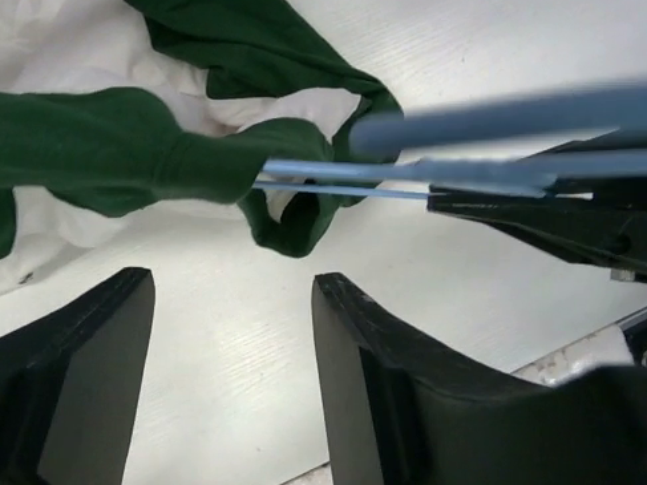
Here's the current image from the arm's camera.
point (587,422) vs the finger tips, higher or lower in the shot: lower
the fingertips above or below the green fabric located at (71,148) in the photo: below
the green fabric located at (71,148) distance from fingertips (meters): 0.090
